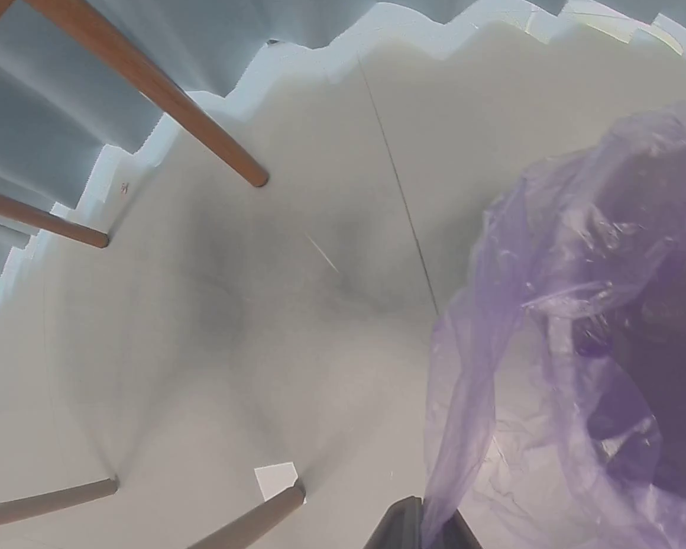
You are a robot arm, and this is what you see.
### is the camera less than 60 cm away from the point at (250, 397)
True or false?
true

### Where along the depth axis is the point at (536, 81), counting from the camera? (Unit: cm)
roughly 39.2 cm

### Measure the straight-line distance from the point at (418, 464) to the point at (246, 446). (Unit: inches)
roughly 8.6 in

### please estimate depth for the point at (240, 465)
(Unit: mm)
roughly 350 mm

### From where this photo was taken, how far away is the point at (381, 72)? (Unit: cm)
roughly 45.9 cm

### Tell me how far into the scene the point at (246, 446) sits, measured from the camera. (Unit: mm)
roughly 354 mm

